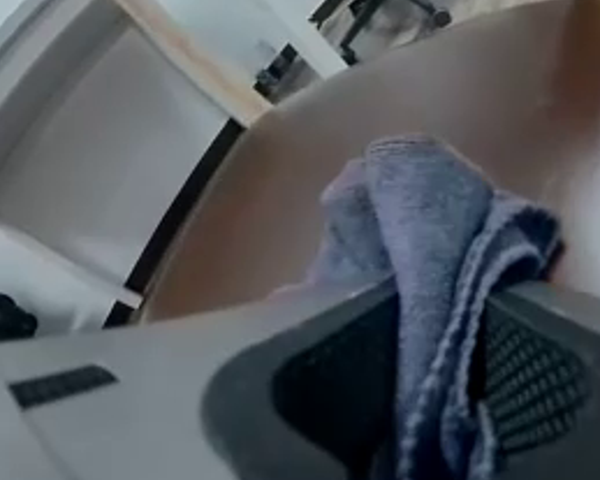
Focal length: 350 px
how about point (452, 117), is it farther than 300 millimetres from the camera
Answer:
No
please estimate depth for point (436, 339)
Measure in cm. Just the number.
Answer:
10.1
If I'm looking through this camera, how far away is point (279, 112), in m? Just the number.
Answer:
0.333
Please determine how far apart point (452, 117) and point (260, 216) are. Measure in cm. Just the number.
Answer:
15.2
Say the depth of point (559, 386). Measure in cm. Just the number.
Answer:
6.5
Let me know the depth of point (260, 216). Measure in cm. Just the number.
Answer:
26.0
